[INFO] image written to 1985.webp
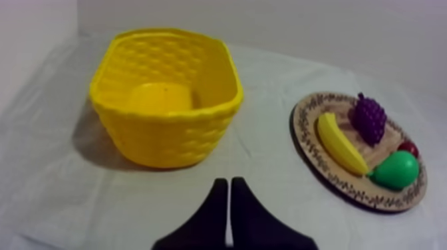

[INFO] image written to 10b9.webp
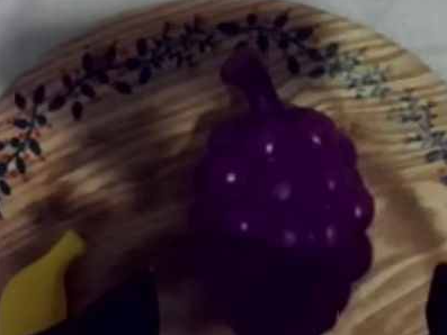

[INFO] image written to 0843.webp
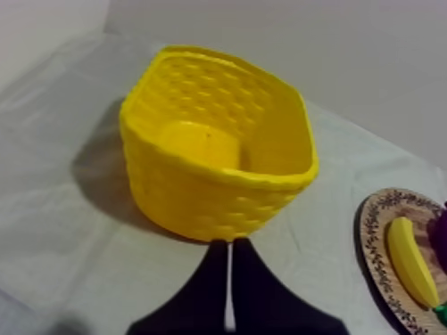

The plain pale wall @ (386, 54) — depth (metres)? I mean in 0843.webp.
Maybe 0.593 meters.
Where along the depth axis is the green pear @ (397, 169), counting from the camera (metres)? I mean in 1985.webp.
That's 0.344 meters.
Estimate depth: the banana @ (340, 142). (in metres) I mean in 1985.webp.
Somewhere near 0.396 meters.
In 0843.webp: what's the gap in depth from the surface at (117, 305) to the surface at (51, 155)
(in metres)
Close to 0.103 meters.
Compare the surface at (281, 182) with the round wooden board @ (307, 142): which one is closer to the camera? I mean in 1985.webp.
Pretty sure it's the surface at (281, 182).
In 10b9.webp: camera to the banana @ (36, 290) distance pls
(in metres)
I'd say 0.184 meters.
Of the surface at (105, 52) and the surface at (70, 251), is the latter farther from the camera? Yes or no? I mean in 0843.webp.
no
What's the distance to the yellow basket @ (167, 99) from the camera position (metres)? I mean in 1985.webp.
0.450 meters or so.
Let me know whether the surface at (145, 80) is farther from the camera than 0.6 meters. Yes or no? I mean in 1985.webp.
no
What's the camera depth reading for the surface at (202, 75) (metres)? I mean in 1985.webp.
Somewhere near 0.459 meters.
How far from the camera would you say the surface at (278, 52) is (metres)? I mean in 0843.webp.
About 0.642 meters.
